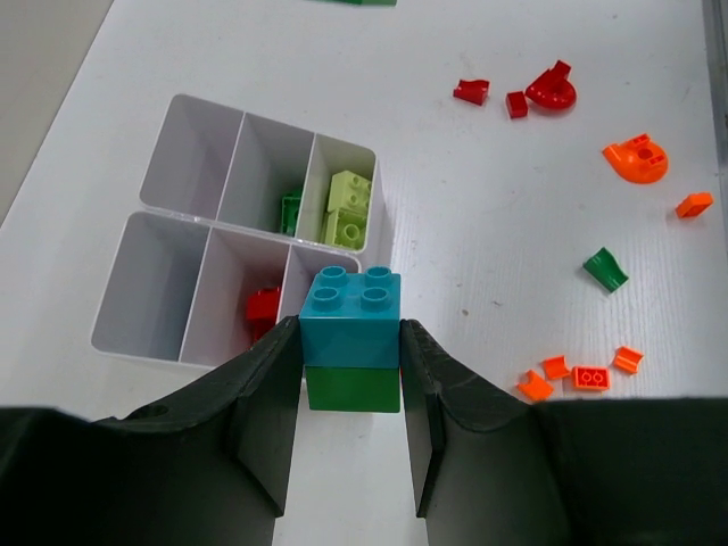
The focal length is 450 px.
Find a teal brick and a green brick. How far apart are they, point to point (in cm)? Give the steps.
Teal brick: pixel (350, 305), depth ≈ 14.2 cm
Green brick: pixel (354, 387), depth ≈ 14.7 cm
Offset in the image plane ≈ 2.7 cm
Depth offset = 14.7 − 14.2 = 0.5 cm
Total distance = √(offset in the image plane² + depth offset²) = √(2.7² + 0.5²) = 2.7 cm
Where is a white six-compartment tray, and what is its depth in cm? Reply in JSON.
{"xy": [159, 296], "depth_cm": 32.0}
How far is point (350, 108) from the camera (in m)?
0.465
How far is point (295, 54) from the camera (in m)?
0.502
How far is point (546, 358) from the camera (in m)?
0.352
